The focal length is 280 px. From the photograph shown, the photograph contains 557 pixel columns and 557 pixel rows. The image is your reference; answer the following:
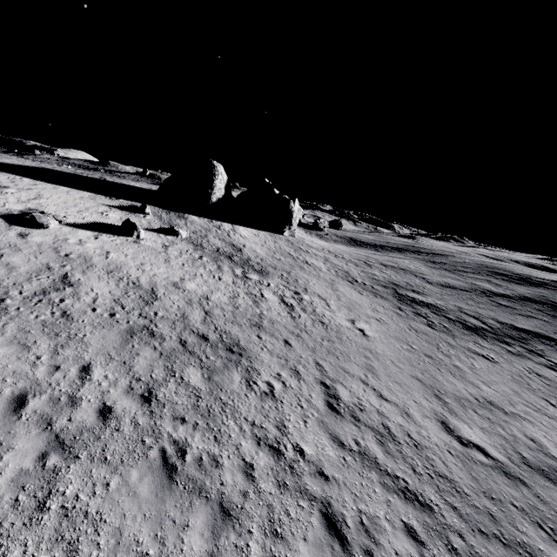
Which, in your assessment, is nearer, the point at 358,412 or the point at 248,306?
the point at 358,412

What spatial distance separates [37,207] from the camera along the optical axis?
755 inches

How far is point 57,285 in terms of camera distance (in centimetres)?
1227

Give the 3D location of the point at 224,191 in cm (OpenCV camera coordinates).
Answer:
(-710, -1131, 3638)

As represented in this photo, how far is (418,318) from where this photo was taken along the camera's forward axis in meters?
22.5

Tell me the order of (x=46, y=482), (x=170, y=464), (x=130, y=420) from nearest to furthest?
(x=46, y=482)
(x=170, y=464)
(x=130, y=420)

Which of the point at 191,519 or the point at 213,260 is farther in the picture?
the point at 213,260

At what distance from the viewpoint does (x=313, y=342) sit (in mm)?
14695

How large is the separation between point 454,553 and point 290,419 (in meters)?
4.85

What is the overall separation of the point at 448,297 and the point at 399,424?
25.2 meters

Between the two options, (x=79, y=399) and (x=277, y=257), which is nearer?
(x=79, y=399)

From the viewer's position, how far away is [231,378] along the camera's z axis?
33.4 ft

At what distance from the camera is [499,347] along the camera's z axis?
64.8 ft

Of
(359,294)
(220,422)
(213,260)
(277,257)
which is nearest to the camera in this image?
(220,422)

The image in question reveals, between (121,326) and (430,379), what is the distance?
14.4 m

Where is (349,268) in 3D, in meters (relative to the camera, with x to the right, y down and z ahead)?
(8.72, -1.23, 34.25)

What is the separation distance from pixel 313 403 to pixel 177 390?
4.76m

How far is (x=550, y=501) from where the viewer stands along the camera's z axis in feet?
27.5

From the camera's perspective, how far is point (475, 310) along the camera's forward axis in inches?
1089

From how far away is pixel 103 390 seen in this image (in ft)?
26.6

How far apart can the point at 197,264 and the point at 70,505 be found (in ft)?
54.4

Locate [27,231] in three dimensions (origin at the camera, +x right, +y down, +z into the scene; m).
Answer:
(-14.15, -2.62, 15.70)

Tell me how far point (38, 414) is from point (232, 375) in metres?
5.47
